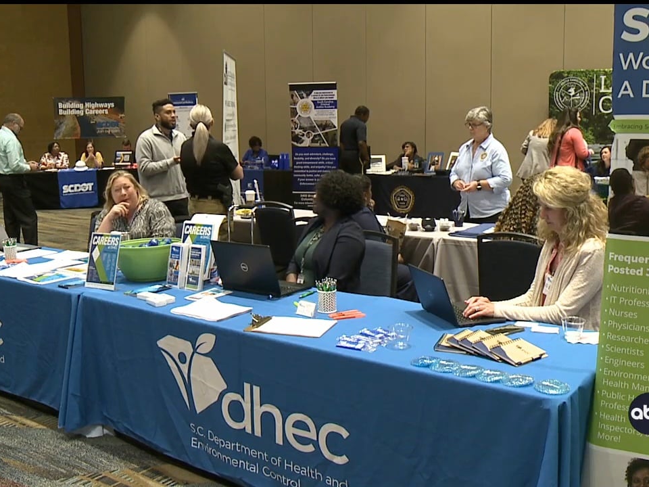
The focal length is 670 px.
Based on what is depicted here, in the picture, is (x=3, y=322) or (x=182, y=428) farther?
(x=3, y=322)

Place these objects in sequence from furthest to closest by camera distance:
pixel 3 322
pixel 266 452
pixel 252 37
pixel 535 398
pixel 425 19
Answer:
pixel 252 37, pixel 425 19, pixel 3 322, pixel 266 452, pixel 535 398

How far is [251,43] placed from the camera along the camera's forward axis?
1203 centimetres

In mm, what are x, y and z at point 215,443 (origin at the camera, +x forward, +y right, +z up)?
(2510, -405, -742)

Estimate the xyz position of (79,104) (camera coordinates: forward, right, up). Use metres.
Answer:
(12.65, -4.56, 2.59)

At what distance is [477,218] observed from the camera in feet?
16.3

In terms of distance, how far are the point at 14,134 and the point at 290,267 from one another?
5.05 m

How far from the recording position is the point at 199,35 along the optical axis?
41.7ft

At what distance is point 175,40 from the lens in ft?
43.0

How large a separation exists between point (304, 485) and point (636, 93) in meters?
1.57

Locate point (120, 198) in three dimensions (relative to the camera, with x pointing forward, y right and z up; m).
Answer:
(3.67, -1.10, 0.24)

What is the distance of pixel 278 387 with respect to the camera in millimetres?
2260

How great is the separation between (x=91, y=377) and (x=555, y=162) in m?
4.30

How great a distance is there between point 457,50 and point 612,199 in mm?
8732

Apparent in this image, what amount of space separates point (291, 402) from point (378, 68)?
9109mm

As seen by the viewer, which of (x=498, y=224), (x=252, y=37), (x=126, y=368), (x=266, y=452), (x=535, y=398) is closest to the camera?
(x=535, y=398)

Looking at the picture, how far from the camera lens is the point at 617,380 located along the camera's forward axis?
172 centimetres

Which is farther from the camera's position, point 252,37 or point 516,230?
point 252,37

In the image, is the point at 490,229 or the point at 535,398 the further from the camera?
the point at 490,229

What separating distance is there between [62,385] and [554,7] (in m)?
8.19

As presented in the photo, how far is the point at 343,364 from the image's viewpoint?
209cm

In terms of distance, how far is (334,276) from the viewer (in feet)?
10.3

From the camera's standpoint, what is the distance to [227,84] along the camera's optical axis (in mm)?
6108
